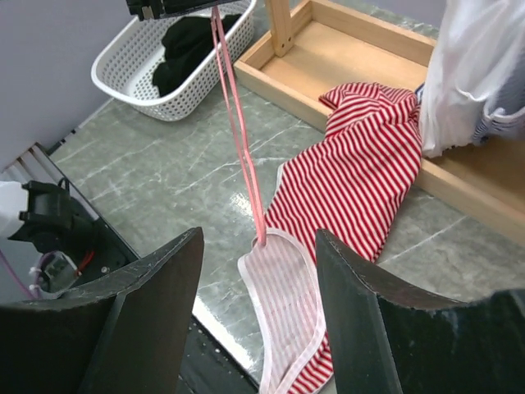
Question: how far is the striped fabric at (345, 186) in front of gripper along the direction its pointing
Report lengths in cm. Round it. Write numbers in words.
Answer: Twenty-four centimetres

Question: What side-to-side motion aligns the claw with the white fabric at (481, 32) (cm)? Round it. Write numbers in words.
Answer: Right nineteen centimetres

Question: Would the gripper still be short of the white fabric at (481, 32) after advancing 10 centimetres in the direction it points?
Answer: Yep

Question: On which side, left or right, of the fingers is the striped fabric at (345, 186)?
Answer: Right

